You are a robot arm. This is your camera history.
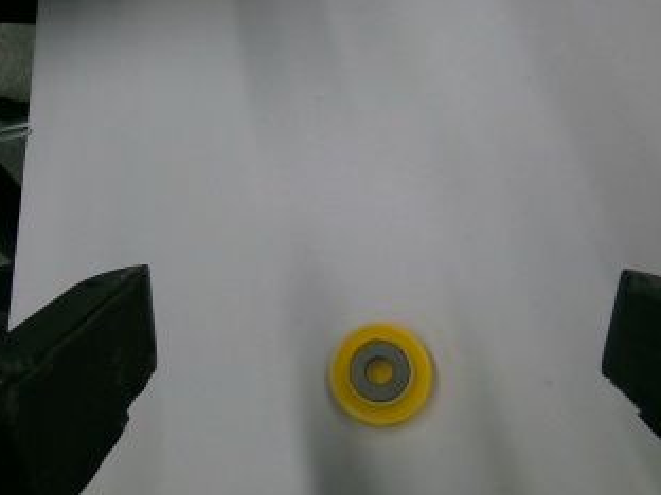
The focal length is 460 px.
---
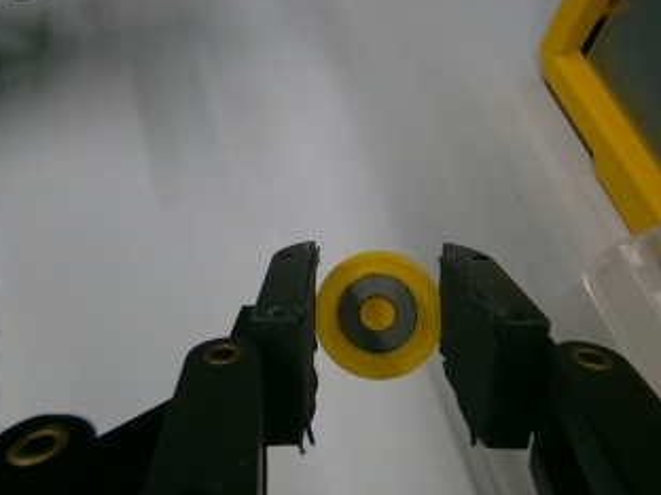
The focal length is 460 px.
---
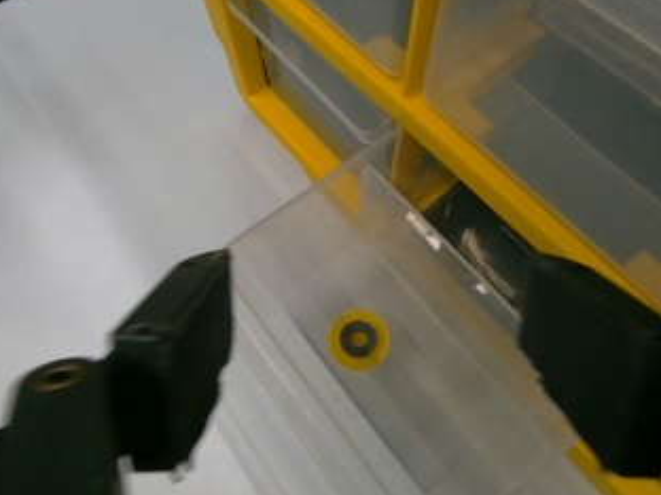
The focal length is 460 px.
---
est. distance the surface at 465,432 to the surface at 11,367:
247mm.
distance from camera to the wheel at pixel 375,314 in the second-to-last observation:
86mm.
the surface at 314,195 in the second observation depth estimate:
255mm.
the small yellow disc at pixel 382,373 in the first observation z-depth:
139mm.
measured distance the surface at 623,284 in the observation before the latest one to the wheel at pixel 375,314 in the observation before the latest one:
86mm.
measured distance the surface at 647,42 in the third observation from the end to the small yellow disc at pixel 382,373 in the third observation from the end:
170mm.
